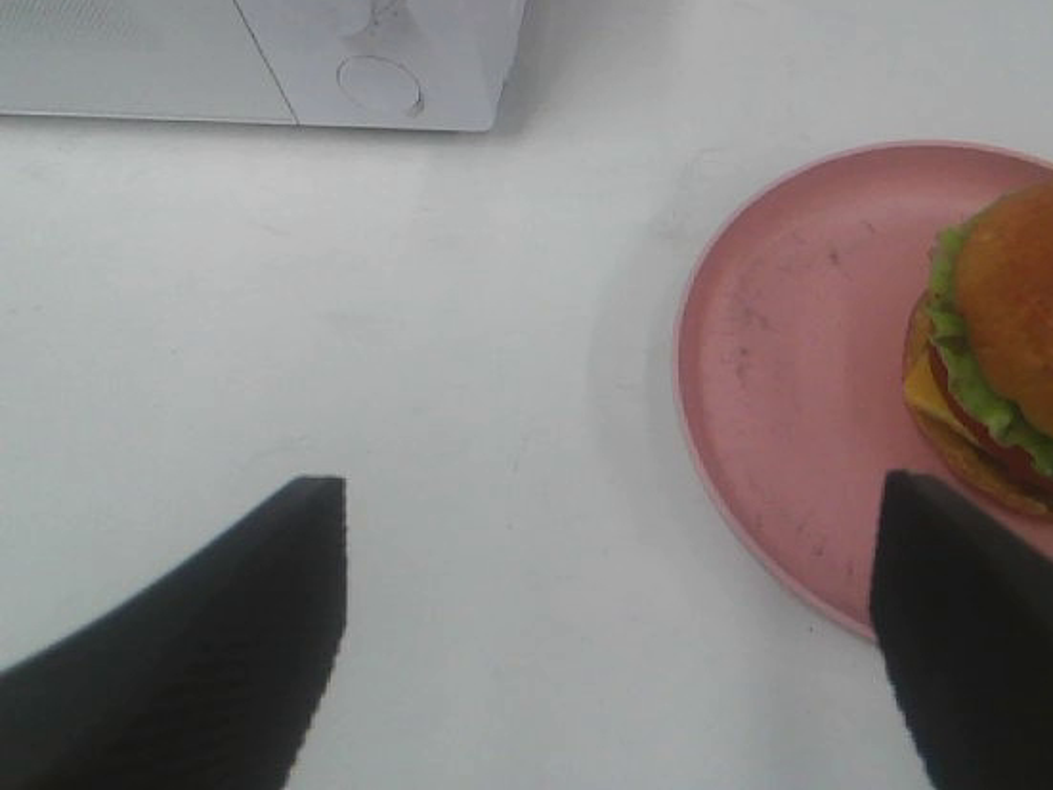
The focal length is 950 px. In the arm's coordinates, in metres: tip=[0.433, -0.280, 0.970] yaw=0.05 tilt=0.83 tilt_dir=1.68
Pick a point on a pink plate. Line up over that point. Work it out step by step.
Pink plate: at (803, 352)
Where the gripper would land: (636, 686)
Offset right in the image ≈ 0.069 m
Offset up in the image ≈ 0.125 m
Image right, in the arm's axes = (cos(yaw), sin(yaw)) = (cos(0.05), sin(0.05)) = (0.999, 0.050)
Image up, in the arm's axes = (-sin(yaw), cos(yaw)) = (-0.050, 0.999)
Move = offset right * image right + offset up * image up = 0.069 * (0.999, 0.050) + 0.125 * (-0.050, 0.999) = (0.063, 0.128) m
Goal = tip + move = (0.433, -0.280) + (0.063, 0.128) = (0.496, -0.152) m
Length of the move = sqrt(0.063^2 + 0.128^2) = 0.143 m
Lined up already (within 0.02 m)? 0.143 >= 0.02, so no
